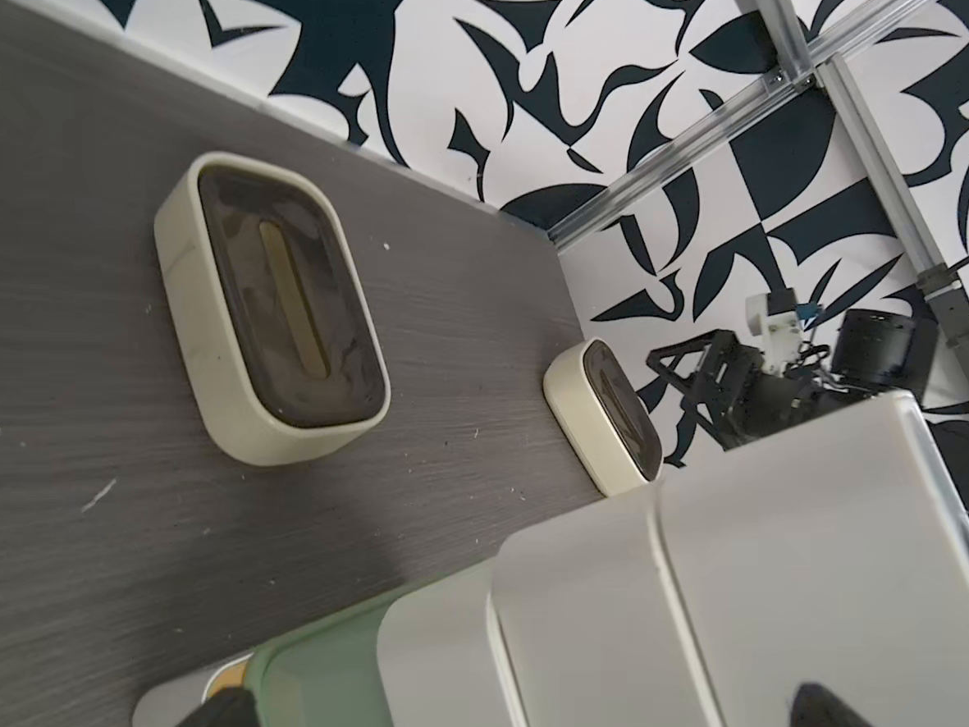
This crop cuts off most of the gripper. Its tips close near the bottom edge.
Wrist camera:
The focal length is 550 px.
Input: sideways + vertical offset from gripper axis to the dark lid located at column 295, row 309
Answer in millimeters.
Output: left 150 millimeters, down 28 millimeters
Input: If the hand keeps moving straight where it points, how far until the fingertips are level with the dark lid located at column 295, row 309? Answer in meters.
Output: about 0.312 meters
